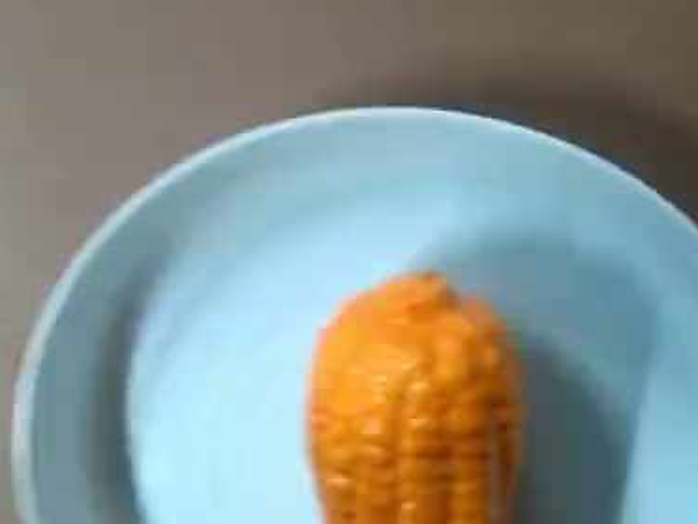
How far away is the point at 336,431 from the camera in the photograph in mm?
142

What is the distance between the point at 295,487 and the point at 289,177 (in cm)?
8.0

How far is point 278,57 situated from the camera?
0.539 ft

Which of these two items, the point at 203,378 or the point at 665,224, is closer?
the point at 665,224

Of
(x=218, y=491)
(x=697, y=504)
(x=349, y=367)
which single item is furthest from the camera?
(x=218, y=491)

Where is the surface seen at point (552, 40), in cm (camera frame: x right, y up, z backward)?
(4.3, 4.7, -15.2)

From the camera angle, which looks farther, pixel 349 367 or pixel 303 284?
pixel 303 284

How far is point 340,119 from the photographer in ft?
0.492

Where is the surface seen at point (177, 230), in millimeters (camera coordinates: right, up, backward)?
(-39, 7, -171)

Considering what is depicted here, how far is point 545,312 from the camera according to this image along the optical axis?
0.163m

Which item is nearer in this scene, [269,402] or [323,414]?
[323,414]

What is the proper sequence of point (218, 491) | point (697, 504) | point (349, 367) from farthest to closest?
point (218, 491) > point (697, 504) > point (349, 367)

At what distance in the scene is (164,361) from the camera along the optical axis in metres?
0.185

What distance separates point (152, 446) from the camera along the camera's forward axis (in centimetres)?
19.2

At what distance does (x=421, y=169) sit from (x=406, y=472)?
0.205ft

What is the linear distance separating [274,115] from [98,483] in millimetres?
107

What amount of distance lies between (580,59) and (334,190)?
0.060 metres

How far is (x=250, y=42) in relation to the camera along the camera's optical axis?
16.5 cm

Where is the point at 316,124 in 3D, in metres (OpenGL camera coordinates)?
(-0.006, 0.028, -0.152)

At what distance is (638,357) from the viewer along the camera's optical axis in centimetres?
16.0

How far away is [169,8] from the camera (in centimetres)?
16.6

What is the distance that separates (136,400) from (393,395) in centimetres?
8.3

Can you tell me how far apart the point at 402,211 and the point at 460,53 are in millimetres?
36
